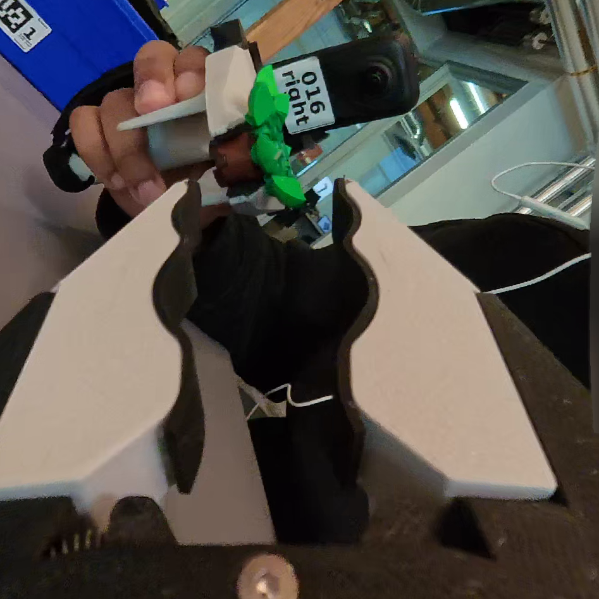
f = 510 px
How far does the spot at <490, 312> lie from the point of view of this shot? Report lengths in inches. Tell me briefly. Depth: 3.7 inches.
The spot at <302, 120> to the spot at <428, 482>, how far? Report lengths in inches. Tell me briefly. Approximately 10.2 inches.
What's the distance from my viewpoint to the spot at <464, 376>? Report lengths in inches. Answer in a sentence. The camera is 3.2 inches from the spot at <464, 376>.
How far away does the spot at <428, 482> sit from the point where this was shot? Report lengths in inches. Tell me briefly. 2.7 inches from the camera.
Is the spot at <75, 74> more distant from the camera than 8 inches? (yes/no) yes
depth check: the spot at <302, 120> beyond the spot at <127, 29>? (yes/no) no
